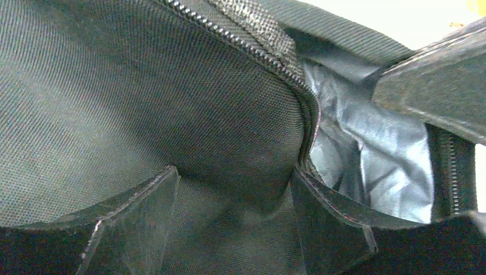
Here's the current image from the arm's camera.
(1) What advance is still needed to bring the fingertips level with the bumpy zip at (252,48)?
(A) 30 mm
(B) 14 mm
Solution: B
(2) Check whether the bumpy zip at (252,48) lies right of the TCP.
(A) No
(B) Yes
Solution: B
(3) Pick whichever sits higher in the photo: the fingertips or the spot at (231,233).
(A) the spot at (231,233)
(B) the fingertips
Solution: B
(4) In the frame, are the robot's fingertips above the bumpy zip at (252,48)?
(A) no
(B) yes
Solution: A
